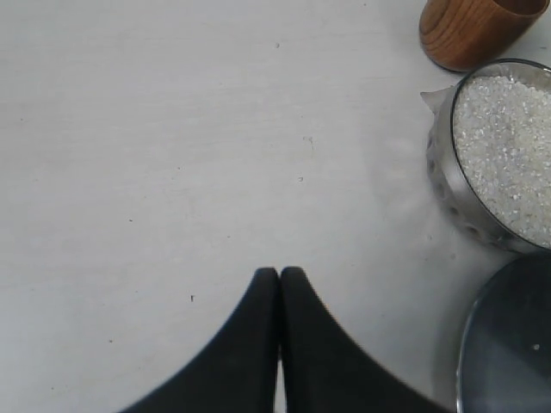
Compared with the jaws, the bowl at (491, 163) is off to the right.
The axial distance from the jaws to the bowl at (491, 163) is 17 cm.
